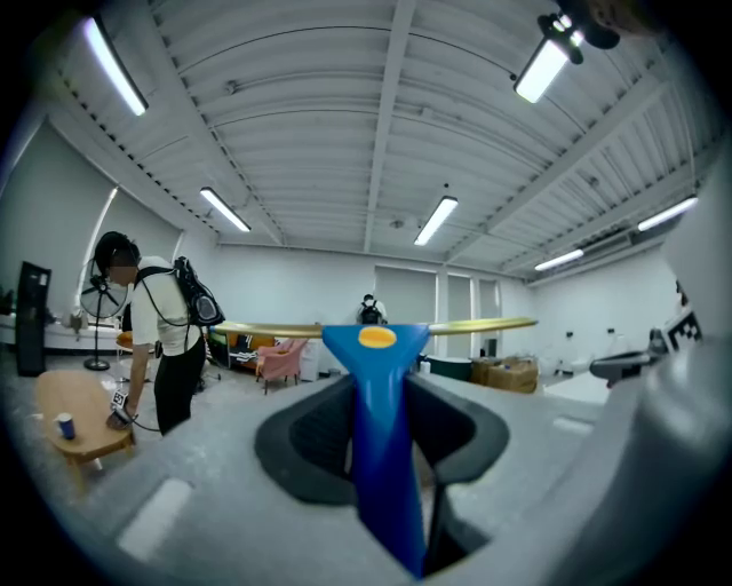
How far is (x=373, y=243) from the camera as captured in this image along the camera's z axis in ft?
11.964

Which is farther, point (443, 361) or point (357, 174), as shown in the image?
point (443, 361)

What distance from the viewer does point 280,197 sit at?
89.15 inches

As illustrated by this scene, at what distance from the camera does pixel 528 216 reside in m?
2.084

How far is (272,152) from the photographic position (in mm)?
1478

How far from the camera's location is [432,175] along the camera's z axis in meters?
1.764

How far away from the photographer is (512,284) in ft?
13.916

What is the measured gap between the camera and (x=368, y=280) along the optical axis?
3810 millimetres

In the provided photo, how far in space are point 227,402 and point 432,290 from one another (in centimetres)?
433.7

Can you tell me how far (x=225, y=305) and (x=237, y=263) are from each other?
1.008 meters

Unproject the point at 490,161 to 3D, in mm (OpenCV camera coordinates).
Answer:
(1249, -1404, 1396)

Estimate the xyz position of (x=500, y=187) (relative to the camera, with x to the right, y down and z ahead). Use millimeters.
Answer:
(1595, -1327, 1704)

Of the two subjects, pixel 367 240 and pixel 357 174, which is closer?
pixel 357 174

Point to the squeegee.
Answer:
(378,436)

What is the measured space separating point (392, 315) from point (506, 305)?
3.200 metres

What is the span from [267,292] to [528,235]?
5479 mm

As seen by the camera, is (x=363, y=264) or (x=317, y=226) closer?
(x=317, y=226)

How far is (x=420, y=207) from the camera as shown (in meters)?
2.378
